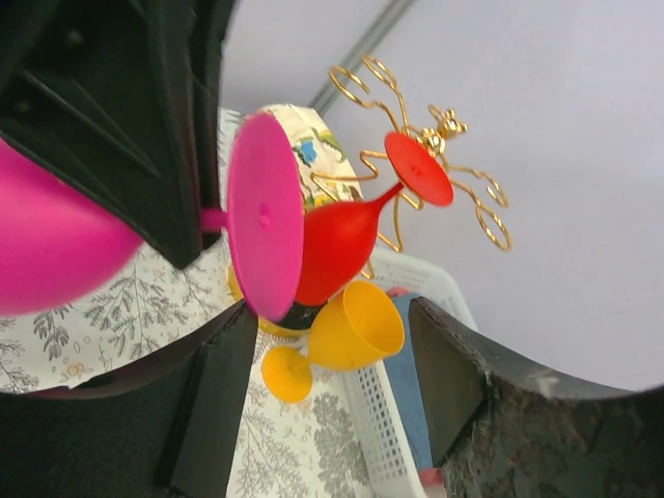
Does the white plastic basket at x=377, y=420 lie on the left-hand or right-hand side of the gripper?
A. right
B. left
A. right
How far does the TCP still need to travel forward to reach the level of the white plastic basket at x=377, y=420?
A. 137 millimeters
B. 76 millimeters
B. 76 millimeters
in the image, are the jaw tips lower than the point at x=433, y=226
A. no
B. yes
B. yes
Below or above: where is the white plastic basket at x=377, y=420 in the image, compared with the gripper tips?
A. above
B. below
B. below
